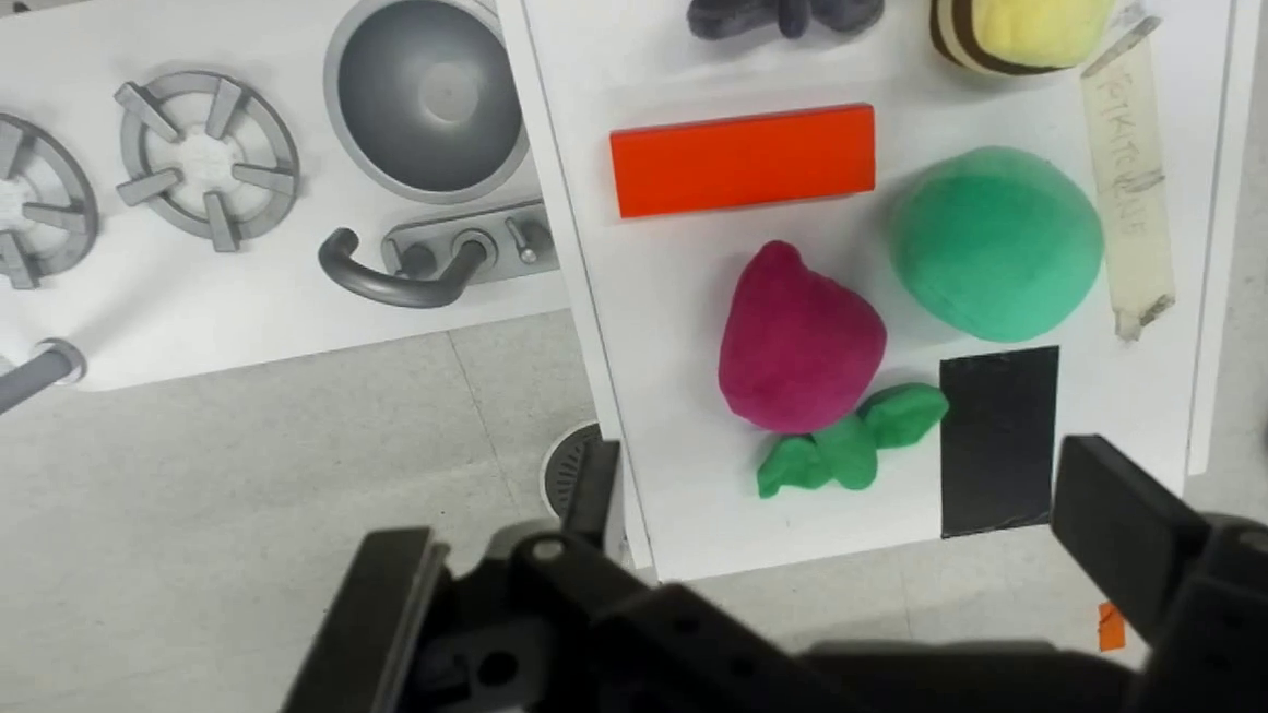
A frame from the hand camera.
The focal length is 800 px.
Question: If the arm must approach the yellow toy from the side without crossing over the grey faucet in the image, should it come from the right or left?
Answer: Right

Question: If this photo were flipped top to bottom, would the beetroot plushy appear to the left or right of the green ball?
Answer: Left

Question: Suppose scene points in front of the lens get negative z values. Which object's z is the maximum of the two, the yellow toy or the grey faucet?
Answer: The yellow toy

Question: If we keep only the pixel columns to the right of the yellow toy's center, is the orange block at pixel [743, 161]'s center kept?
Answer: No

Question: Reading the image from its left edge, does the beetroot plushy come later than the grey faucet?
Answer: Yes

Question: Suppose someone pokes the green ball so it slides right in the picture; does it go away from the centre or toward the centre of the frame?
Answer: Away from the centre

